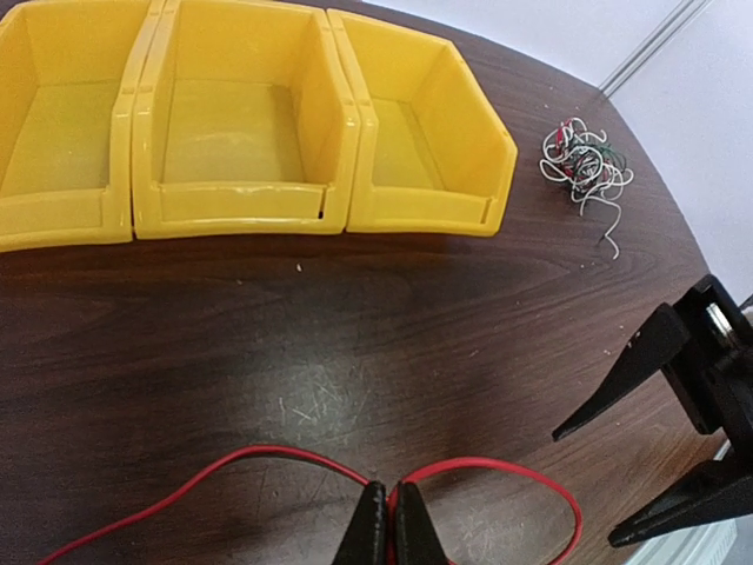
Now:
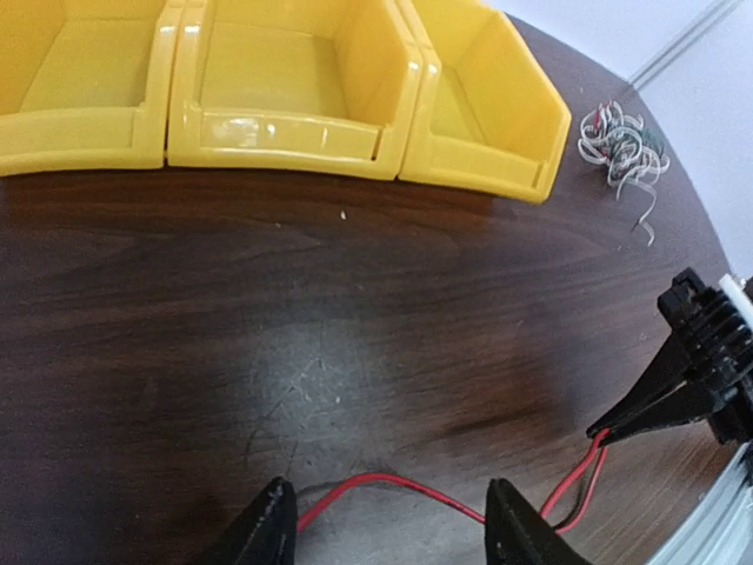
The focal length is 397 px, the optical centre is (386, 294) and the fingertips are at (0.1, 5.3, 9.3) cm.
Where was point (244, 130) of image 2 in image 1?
[200, 202]
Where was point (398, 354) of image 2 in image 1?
[353, 394]
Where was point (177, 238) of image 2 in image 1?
[151, 301]
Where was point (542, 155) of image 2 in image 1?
[490, 192]
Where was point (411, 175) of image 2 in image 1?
[357, 227]
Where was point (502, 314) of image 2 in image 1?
[456, 347]
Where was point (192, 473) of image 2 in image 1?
[176, 506]
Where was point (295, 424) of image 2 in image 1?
[263, 460]
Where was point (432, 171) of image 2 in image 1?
[377, 221]
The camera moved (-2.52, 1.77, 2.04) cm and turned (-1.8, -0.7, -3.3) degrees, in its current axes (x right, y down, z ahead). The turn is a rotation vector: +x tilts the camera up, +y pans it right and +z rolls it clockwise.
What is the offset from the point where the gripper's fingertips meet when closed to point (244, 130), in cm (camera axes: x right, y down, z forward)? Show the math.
In image 1: (200, 202)
Lens distortion: too large to triangulate
Depth by eye ~ 16.5 cm
Right of the camera ~ -6.6 cm
Down from the camera ~ -7.6 cm
Offset = (right, down, depth) - fingertips = (-6.6, -7.6, 16.5) - (0.1, 5.3, 9.3) = (-6.7, -12.9, 7.2) cm
If I closed now, would that point be between the fingertips? no
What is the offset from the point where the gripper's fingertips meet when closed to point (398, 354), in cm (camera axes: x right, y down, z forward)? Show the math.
In image 1: (353, 394)
Lens distortion: small
With the camera's turn undone = (353, 394) rotated by (1.8, 0.7, 3.3) degrees = (353, 379)
Disparity in x = 353 - 398 = -45 px
Pixels from centre = 353 - 386 = -33 px
Depth = (focal length * move right - pixels from centre * move ahead) / disparity = (397 * (-2.52) - (-33) * 2.04) / (-45) = (-1000.44 - (-67.32)) / (-45) = -933.12 / (-45) = 20.7 cm
Right of the camera = (x - centre x) * depth / focal length = (398 - 386) * 20.7 / 397 = 0.6 cm
Down from the camera = (y - centre y) * depth / focal length = (354 - 294) * 20.7 / 397 = 3.1 cm
Offset = (right, down, depth) - fingertips = (0.6, 3.1, 20.7) - (0.1, 5.3, 9.3) = (0.5, -2.2, 11.4) cm
If I closed now, would that point be between the fingertips? no
